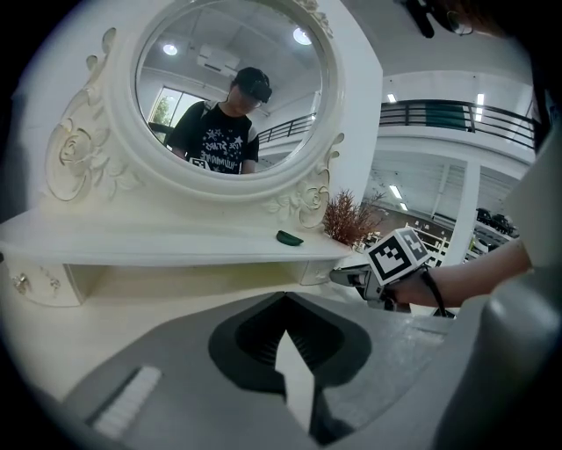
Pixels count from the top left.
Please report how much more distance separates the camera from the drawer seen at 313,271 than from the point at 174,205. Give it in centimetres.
Roughly 10.0 cm.
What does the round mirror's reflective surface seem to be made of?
It seems to be made of glass.
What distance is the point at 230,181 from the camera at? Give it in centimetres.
Roughly 21.4 cm.
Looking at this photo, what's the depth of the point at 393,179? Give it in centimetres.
Roughly 289.9 cm.
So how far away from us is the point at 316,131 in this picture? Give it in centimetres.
Roughly 30.4 cm.
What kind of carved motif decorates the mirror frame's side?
floral
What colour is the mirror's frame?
creamy white
